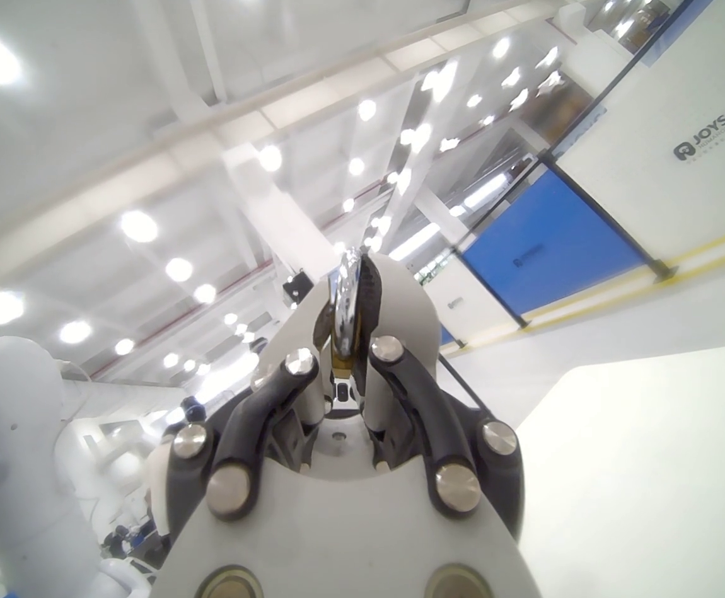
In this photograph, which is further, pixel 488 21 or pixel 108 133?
pixel 488 21

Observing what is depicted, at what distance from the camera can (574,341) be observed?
7.332 ft

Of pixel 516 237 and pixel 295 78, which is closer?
pixel 516 237

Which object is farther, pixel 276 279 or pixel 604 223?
pixel 276 279

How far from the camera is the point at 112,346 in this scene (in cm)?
514.5

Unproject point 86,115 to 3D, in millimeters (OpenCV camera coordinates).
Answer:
(-2664, -1762, 2590)

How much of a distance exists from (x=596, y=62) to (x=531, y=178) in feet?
14.98

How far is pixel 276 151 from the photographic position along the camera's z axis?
4022 millimetres

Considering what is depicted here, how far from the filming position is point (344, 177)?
213.27 inches

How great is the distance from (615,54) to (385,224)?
4.93 m

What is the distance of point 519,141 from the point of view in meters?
6.57

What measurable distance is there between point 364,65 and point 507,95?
155.46 inches

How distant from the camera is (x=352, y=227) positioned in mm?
6736

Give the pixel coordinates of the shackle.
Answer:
(345, 303)

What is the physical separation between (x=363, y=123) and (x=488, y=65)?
256.4cm

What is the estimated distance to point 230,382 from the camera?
7143 mm

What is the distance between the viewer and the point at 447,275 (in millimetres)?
3490

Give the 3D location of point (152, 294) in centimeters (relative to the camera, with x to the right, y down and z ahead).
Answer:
(-346.3, -6.1, 479.1)
